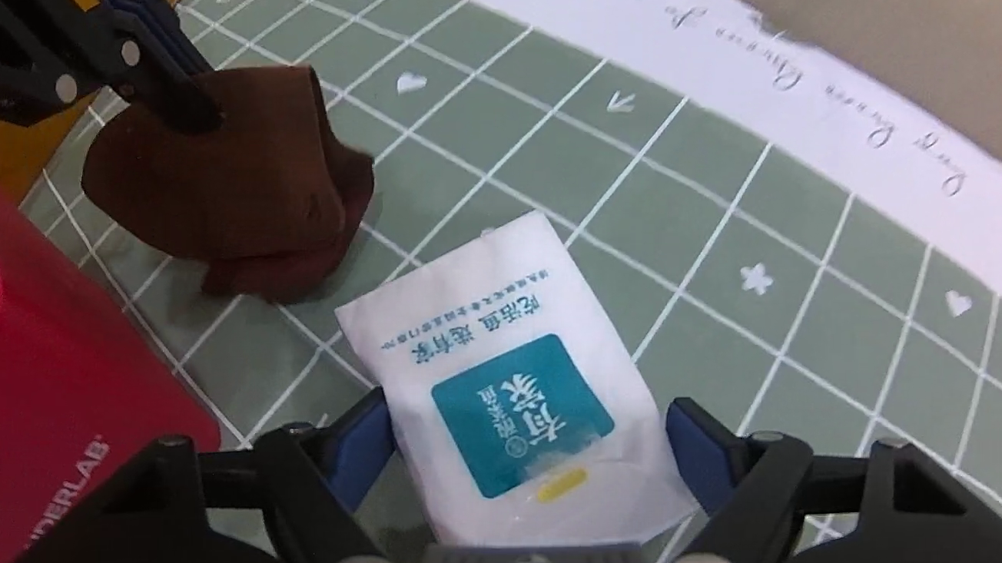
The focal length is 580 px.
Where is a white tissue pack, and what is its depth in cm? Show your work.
Location: (498, 389)
Opposite edges: (405, 460), (630, 357)
Span in the image = sqrt((630 - 405)^2 + (460 - 357)^2) = 247 px
Physical span ≈ 6.0 cm
Depth = focal length * physical span / span in the image = 580 * 6.0 / 247 = 14.1 cm
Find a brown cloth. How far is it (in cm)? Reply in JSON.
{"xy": [236, 180], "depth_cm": 18.2}
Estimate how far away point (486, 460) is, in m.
0.127
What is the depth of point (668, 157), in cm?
25.3
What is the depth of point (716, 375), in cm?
20.3
